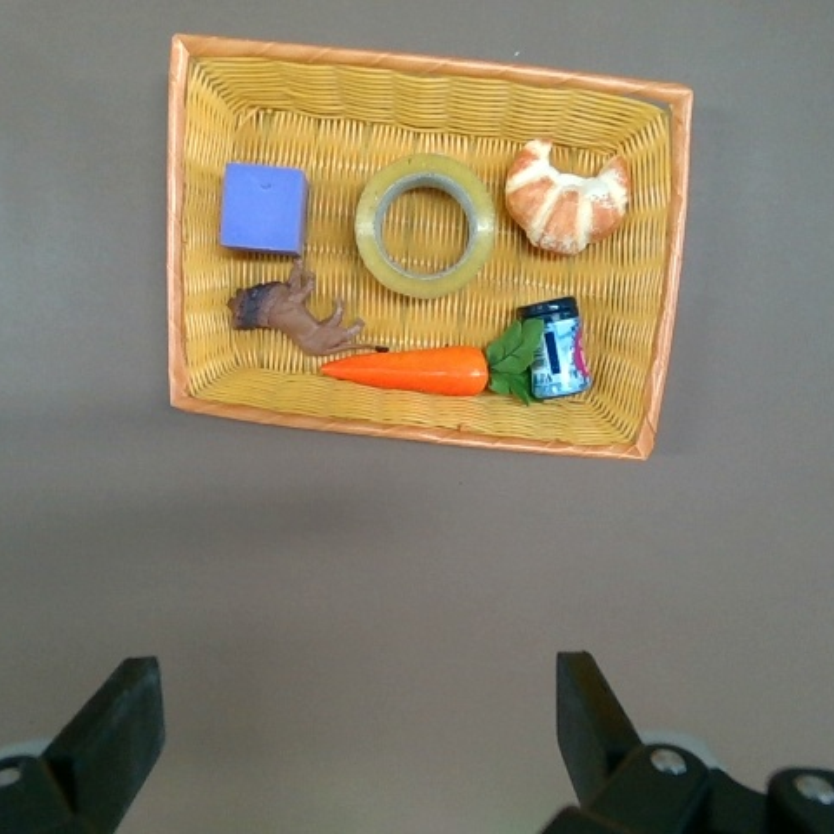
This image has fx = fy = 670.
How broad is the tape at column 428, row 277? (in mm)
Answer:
116
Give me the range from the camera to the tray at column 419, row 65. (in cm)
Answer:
49.5
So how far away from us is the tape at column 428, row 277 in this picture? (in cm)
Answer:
56.5
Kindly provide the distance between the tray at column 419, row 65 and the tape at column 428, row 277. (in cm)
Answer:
16.0
